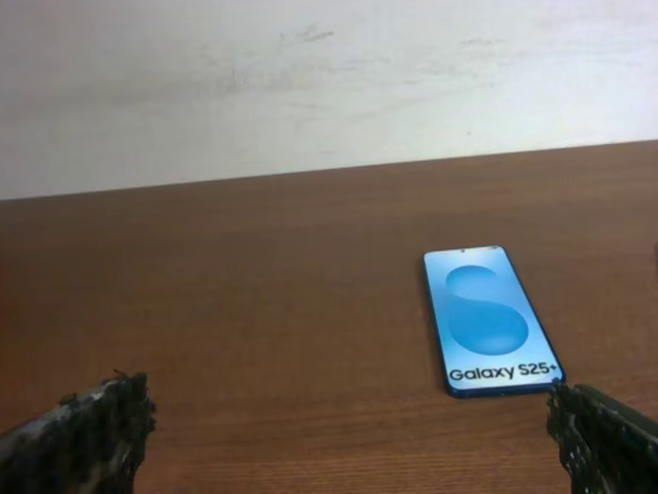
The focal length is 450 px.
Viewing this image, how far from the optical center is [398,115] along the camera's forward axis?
578 millimetres

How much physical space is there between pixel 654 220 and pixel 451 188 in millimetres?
209

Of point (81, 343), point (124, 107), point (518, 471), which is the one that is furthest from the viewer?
point (124, 107)

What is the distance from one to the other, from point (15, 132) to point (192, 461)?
1.880ft

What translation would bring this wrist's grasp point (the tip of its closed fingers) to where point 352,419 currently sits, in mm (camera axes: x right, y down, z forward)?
(10, 74, 184)

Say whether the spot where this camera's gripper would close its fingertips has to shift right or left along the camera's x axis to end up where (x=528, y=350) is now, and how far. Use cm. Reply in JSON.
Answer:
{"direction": "right", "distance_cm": 12.9}

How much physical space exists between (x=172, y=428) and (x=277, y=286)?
0.15 metres

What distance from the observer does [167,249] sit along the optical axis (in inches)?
19.49

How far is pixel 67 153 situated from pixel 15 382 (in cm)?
39.1

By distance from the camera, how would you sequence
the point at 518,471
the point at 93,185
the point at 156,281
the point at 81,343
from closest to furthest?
the point at 518,471 < the point at 81,343 < the point at 156,281 < the point at 93,185

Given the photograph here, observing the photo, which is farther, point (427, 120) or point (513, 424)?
point (427, 120)

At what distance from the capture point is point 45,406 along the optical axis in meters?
0.33

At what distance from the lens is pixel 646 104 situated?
541 millimetres

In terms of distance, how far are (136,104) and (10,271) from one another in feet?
0.82

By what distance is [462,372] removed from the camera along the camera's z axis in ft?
0.94

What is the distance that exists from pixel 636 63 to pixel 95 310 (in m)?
0.66

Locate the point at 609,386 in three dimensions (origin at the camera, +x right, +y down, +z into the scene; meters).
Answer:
(0.177, 0.088, 0.267)

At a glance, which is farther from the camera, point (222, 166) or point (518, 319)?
point (222, 166)

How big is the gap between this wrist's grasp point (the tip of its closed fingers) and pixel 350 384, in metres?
0.21

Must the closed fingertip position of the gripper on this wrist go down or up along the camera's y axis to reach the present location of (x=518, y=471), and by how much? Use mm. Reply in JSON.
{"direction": "down", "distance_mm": 88}

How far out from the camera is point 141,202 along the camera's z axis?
60.9 cm

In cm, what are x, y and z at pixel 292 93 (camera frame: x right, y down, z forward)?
(-4.5, -19.6, 57.4)

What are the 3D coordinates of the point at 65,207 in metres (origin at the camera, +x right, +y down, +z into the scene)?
(-0.359, -0.053, 0.631)

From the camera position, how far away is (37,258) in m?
0.52

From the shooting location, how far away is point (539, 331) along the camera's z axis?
0.30 metres

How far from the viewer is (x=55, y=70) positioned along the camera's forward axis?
58.3 centimetres

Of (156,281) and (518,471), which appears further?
(156,281)
